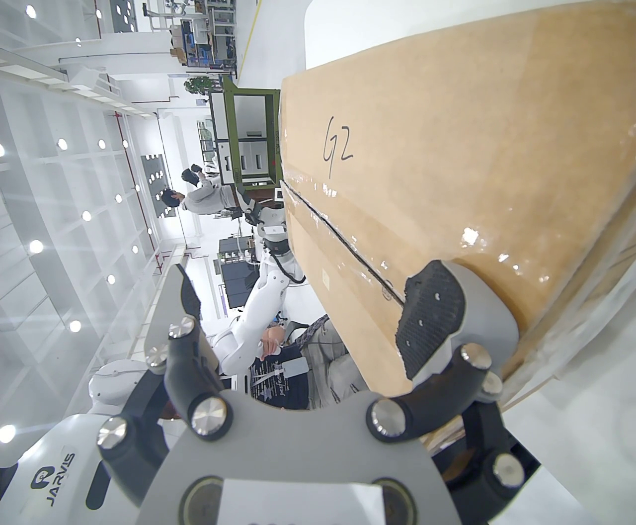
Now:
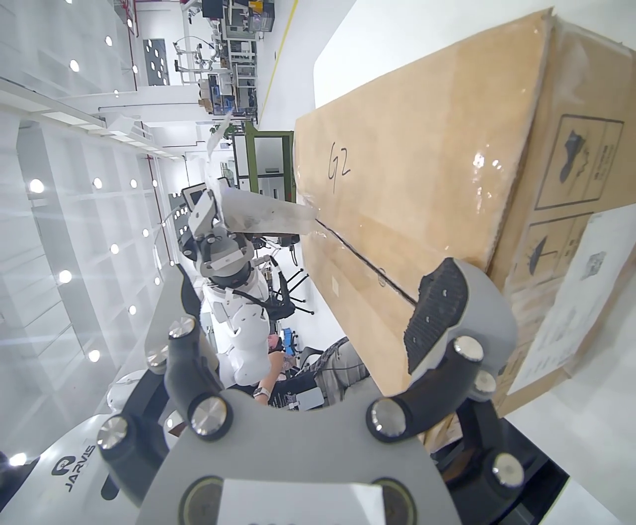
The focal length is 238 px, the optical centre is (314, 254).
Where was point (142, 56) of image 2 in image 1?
[106, 0]
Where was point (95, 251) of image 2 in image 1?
[65, 218]
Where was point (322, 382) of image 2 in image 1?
[307, 354]
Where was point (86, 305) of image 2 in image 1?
[61, 276]
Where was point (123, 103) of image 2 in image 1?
[87, 53]
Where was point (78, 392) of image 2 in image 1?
[61, 363]
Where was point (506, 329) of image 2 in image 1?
moved
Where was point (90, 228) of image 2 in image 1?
[57, 194]
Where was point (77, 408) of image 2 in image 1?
[62, 379]
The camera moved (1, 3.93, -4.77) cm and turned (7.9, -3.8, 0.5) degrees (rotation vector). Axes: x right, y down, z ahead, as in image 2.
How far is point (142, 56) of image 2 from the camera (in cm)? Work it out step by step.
In image 1: (106, 0)
Lens distortion: too large to triangulate
Estimated depth ≈ 490.4 cm
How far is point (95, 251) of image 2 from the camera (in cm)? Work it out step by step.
In image 1: (65, 218)
Lens distortion: too large to triangulate
Estimated depth ≈ 443.5 cm
